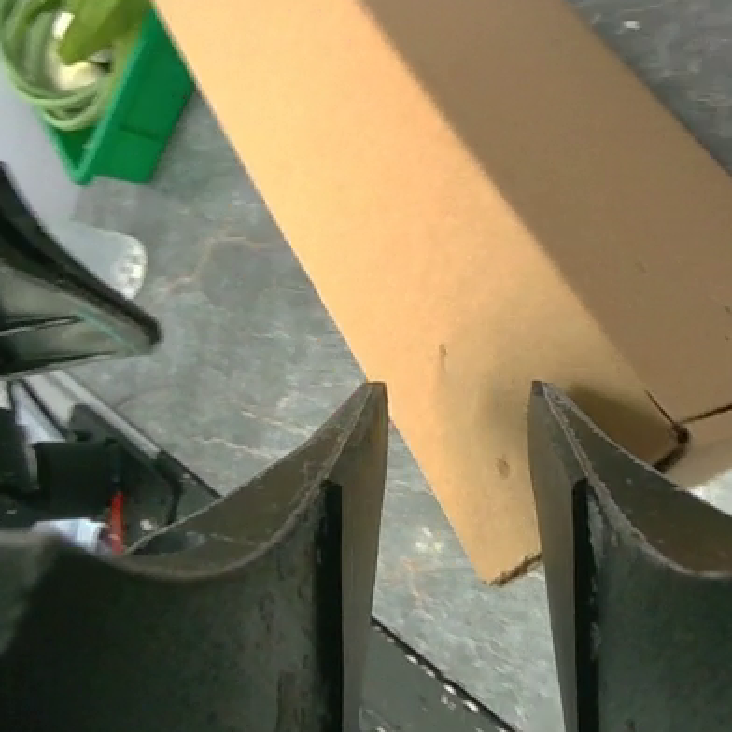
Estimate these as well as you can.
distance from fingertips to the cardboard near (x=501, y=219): 1.8 inches
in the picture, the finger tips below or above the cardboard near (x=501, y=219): below
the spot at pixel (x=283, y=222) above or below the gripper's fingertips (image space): above
